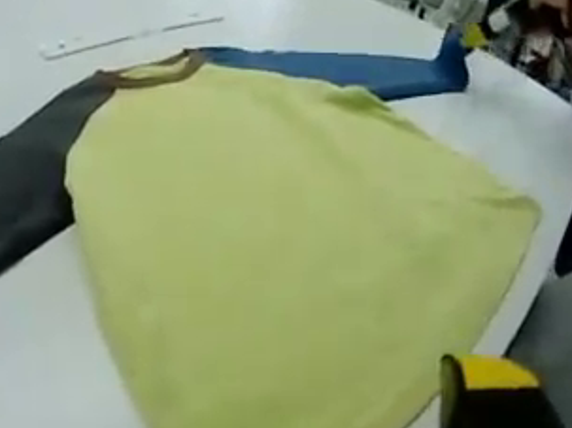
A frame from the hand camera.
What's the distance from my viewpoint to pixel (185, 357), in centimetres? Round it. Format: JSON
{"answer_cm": 21}
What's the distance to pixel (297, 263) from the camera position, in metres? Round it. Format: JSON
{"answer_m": 0.27}
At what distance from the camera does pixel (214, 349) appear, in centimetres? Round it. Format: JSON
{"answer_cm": 21}
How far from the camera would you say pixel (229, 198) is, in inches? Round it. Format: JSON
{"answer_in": 12}
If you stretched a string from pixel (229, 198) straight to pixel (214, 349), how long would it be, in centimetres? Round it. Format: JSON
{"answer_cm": 12}
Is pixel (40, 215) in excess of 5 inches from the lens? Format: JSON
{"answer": true}
